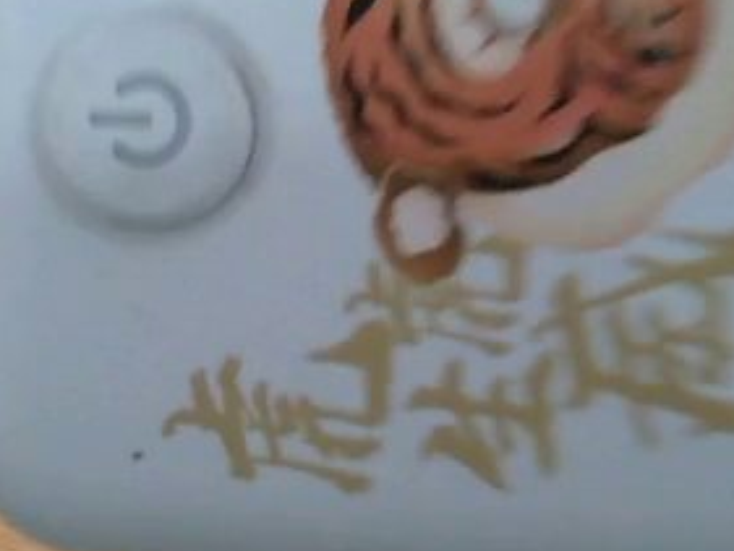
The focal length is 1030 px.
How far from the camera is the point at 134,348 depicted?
6.2cm

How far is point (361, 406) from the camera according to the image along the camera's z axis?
0.06 meters

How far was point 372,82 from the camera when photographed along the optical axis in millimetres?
62

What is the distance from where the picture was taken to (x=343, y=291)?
6.2cm

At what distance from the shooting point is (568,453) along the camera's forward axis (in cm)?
6.3

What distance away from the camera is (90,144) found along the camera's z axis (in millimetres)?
61

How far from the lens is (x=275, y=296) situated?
0.205 ft

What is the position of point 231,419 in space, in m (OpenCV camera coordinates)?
(-0.008, 0.009, 0.063)

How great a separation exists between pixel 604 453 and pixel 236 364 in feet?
0.07

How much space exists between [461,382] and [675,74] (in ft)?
0.07

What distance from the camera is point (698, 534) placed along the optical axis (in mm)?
64

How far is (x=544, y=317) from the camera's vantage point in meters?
0.06

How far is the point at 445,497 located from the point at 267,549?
1.2 cm

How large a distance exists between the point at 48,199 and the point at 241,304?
1.4 centimetres

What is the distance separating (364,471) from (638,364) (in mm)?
18

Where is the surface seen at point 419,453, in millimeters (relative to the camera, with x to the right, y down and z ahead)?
(3, 11, 63)

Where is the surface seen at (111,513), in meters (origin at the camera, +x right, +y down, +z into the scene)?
(-0.016, 0.015, 0.064)
